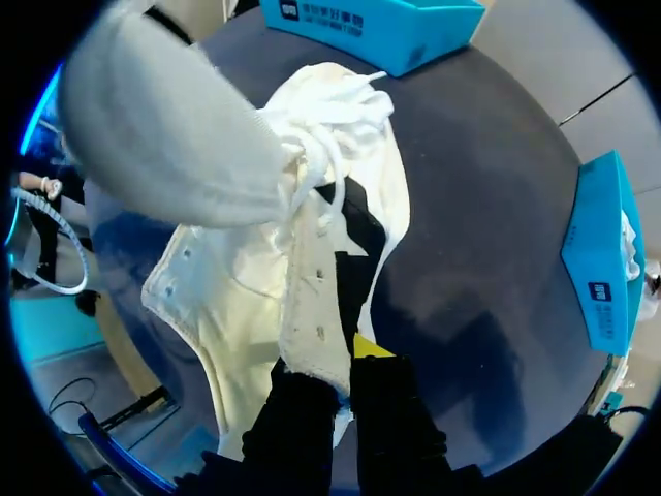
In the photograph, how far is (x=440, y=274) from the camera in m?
0.240

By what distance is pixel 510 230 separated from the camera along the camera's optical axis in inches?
9.63

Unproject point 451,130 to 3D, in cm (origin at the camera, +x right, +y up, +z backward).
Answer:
(15.4, 17.9, -25.1)

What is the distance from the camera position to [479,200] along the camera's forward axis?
0.246 meters

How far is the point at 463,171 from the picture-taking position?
0.813ft

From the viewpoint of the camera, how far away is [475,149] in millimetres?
250

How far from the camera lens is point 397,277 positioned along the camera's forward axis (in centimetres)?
24.0

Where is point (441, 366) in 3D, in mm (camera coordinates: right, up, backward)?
(124, -144, -234)

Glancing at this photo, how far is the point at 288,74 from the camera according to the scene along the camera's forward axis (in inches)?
10.02

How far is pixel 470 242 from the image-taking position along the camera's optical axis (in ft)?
0.797

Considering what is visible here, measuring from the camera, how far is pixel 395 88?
0.833 ft

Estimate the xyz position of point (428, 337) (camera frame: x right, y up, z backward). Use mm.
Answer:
(100, -100, -237)

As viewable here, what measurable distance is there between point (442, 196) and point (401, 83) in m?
0.199

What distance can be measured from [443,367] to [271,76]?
1.657ft

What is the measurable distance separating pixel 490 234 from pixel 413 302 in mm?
141

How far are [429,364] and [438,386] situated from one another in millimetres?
44

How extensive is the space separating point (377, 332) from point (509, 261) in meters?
0.209

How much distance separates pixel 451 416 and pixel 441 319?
17.0 cm

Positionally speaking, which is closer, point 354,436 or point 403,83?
point 354,436
